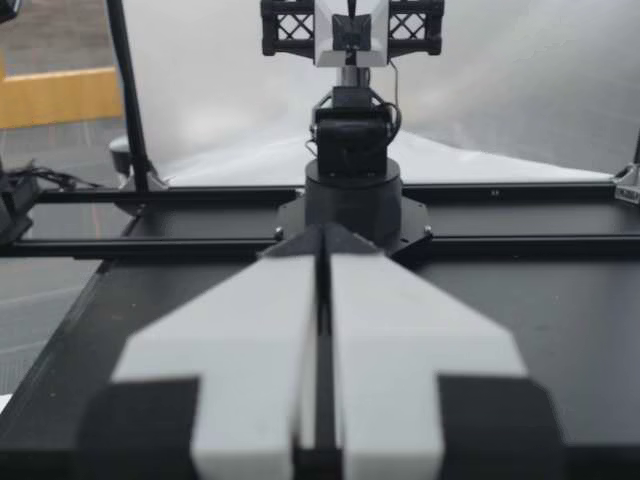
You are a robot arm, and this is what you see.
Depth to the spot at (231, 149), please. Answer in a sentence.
The camera depth at the spot at (231, 149) is 1.195 metres.
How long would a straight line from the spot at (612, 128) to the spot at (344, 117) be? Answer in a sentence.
The spot at (344, 117) lies at a distance from the spot at (612, 128) of about 0.666 metres.
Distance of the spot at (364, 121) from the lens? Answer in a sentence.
The z-distance from the camera to the spot at (364, 121) is 0.637 metres.
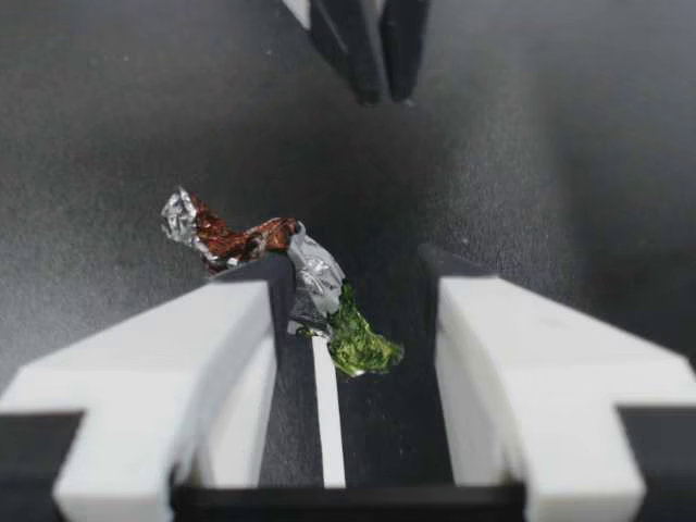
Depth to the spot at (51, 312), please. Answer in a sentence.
The camera depth at the spot at (51, 312) is 0.336 metres.
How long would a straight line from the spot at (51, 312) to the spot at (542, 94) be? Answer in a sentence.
The spot at (542, 94) lies at a distance from the spot at (51, 312) of about 0.275 metres.
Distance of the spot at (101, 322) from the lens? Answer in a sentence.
The z-distance from the camera to the spot at (101, 322) is 0.331 metres.
